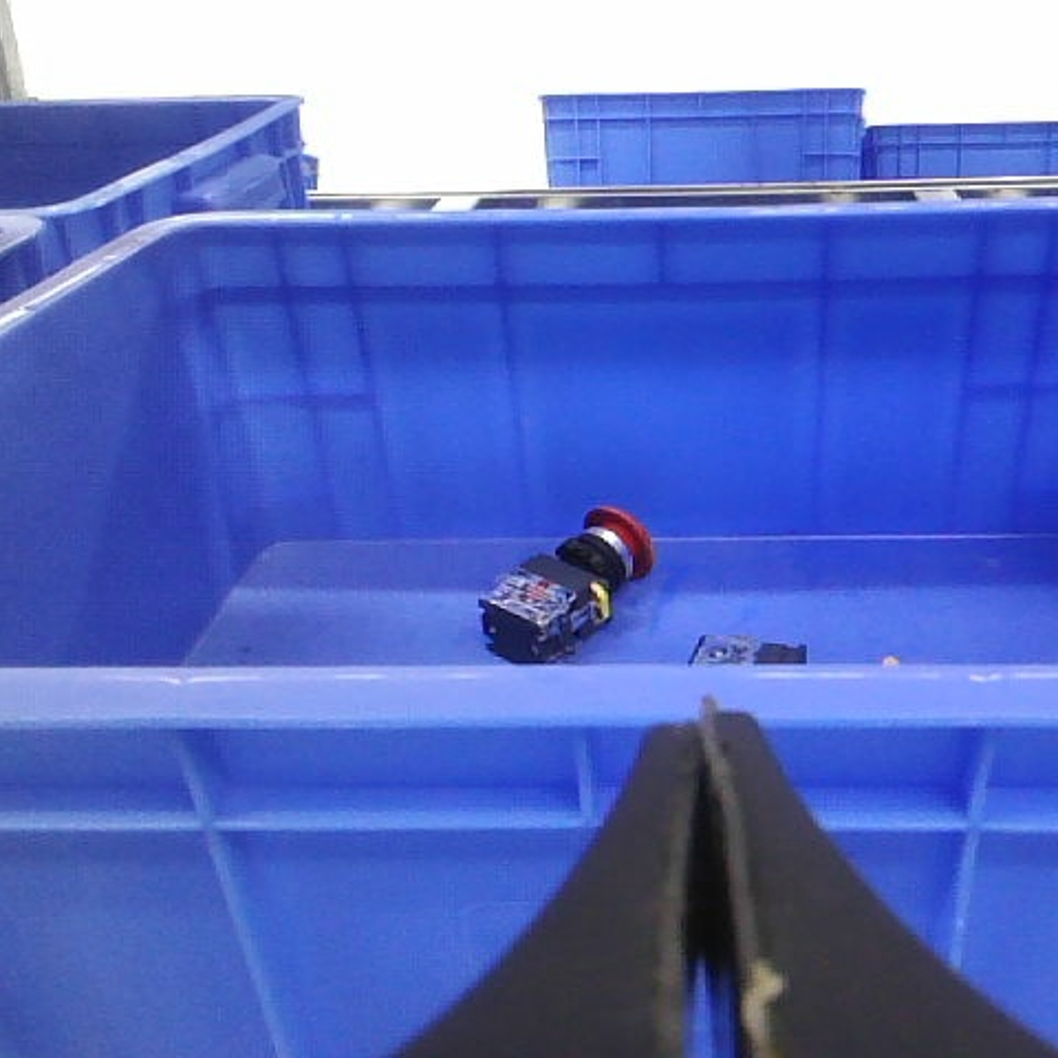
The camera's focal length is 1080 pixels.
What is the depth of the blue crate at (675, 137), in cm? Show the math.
True span ≈ 42.3 cm
Opposite edges: (548, 141), (863, 134)
Apparent span = √((863 − 548)² + (141 − 134)²) = 315 px
Distance = focal length × true span / apparent span = 1080 × 42.3 / 315 = 145.0 cm
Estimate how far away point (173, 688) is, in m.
0.187
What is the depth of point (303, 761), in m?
0.193
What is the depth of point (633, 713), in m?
0.179
